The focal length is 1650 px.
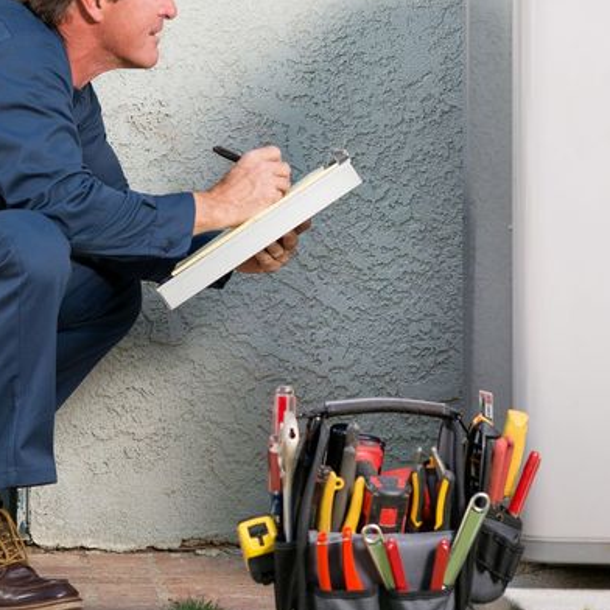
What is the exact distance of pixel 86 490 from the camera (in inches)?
156

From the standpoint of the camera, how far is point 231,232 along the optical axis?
3.35m

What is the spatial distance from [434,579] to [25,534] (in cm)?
147

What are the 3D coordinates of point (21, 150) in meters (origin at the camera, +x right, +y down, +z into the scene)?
(-0.56, -0.30, 3.23)

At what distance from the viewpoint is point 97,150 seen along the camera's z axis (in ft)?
12.0

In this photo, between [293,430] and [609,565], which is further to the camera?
[609,565]

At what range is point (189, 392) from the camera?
3.96m

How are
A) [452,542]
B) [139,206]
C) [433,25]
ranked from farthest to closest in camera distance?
[433,25] → [139,206] → [452,542]

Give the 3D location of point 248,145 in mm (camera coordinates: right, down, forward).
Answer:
(-136, -381, 3933)

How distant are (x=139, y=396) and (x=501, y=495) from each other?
1273 mm

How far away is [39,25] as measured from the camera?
339cm

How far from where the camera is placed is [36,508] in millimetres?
3947

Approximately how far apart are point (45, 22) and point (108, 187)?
0.40 m

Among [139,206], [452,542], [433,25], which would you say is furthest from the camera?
[433,25]

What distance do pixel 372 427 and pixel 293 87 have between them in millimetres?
835

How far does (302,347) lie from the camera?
396 cm

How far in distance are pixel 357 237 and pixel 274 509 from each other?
1206mm

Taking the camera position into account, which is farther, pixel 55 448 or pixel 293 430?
pixel 55 448

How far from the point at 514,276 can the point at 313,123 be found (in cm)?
87

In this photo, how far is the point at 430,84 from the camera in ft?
13.0

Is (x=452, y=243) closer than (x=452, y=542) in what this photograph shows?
No

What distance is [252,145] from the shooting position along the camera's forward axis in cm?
393

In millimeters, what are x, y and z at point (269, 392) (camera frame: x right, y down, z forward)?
(-84, 211, 3971)
